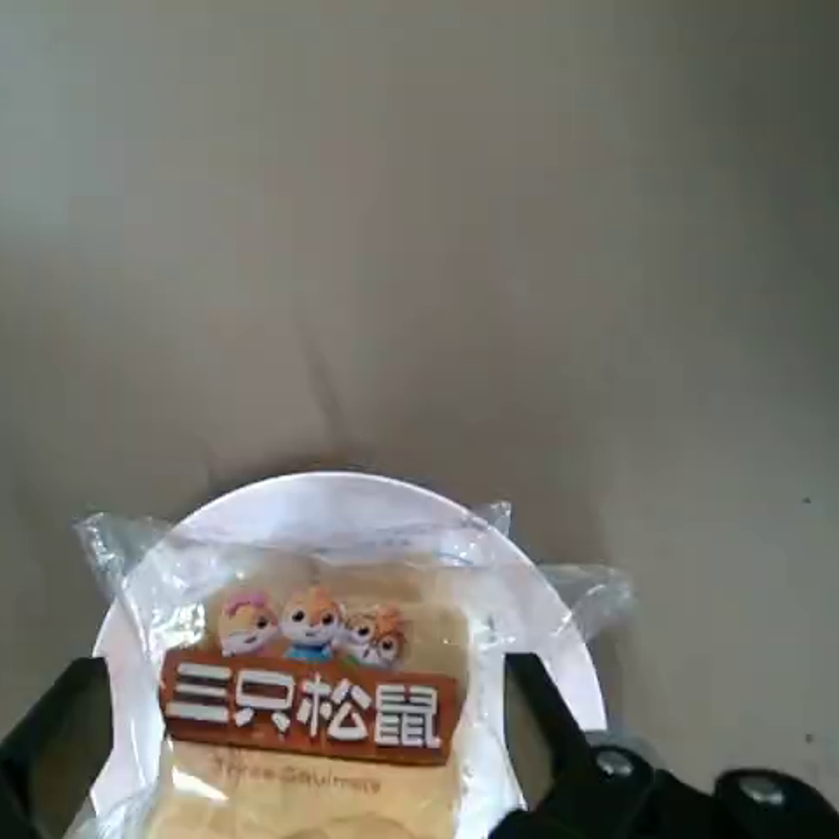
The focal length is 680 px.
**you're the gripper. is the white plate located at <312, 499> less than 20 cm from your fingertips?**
yes

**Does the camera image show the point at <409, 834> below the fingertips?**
Yes.

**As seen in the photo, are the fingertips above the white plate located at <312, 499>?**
No.

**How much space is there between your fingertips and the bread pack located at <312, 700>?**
0.014 m from the fingertips.

